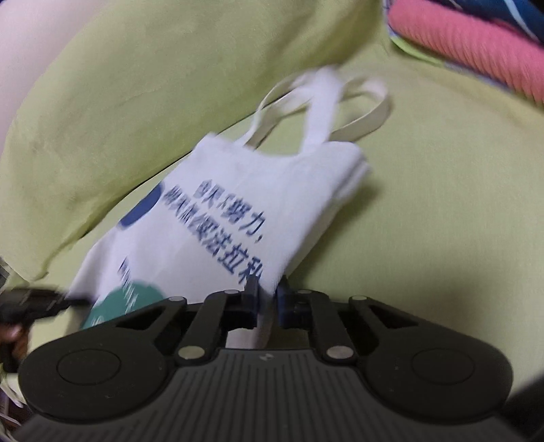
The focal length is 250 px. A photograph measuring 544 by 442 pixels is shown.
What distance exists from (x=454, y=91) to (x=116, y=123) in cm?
57.4

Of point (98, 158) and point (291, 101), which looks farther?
point (98, 158)

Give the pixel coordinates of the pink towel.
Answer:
[476,51]

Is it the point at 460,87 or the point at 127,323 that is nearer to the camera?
the point at 127,323

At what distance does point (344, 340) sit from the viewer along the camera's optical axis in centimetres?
6.5

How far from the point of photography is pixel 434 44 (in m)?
0.25

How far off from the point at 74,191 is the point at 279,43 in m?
0.57

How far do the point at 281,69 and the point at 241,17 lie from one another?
0.423 ft

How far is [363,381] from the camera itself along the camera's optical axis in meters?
0.05

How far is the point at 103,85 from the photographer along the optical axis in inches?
13.93

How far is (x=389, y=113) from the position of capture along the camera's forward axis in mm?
219

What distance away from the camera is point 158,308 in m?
0.08

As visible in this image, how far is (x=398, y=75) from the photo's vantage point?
0.28 m

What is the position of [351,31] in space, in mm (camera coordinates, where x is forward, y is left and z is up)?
(361, -150, 378)

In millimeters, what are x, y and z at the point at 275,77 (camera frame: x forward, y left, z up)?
(413, -3, 281)

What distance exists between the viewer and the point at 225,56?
1.216ft

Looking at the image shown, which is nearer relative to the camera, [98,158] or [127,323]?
[127,323]

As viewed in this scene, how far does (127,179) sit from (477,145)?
24.21 inches
